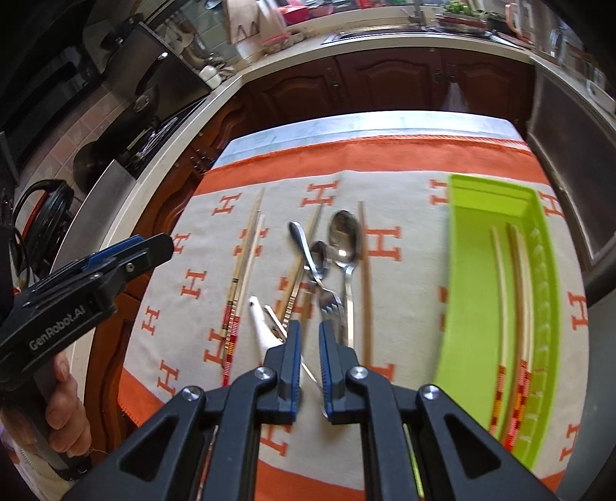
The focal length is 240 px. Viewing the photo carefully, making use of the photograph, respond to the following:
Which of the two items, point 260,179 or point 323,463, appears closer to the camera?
point 323,463

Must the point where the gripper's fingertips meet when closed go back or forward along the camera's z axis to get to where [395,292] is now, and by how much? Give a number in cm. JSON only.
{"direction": "forward", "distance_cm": 9.0}

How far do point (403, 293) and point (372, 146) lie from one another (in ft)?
0.79

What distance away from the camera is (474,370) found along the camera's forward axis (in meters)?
0.15

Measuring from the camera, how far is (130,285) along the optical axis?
39.7 centimetres

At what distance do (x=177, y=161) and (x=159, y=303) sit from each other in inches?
14.54

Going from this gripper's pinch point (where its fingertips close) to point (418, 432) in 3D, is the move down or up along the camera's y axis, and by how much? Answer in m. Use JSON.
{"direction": "down", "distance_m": 0.017}

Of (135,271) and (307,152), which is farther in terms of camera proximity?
(307,152)

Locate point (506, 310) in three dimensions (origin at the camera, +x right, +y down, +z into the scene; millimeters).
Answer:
(190, 43, 165)

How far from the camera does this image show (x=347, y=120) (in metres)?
0.40

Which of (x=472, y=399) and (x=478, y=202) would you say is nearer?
(x=472, y=399)

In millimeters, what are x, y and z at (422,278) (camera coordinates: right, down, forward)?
(114, 13, 215)

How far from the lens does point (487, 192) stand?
19.8 cm

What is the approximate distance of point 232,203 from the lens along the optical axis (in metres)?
0.38

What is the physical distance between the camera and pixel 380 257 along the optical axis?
0.24m

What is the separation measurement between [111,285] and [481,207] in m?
0.33

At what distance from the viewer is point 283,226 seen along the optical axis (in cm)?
31.0

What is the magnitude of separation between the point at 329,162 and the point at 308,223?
11.9 centimetres

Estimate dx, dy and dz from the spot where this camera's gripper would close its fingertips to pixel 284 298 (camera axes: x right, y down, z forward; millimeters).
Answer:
(-28, 0, 126)

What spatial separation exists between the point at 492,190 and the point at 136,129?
86.8 centimetres

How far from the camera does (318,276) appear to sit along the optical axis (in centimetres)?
25.2

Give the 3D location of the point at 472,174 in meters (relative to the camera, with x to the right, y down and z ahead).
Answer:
(0.223, -0.124, 0.247)

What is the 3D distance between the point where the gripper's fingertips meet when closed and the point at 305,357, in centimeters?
10.5

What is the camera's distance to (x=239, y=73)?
26.44 inches

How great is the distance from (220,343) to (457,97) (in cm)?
94.0

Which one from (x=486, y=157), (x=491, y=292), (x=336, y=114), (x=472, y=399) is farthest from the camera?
(x=336, y=114)

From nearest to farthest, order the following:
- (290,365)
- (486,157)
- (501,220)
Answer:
(290,365) → (501,220) → (486,157)
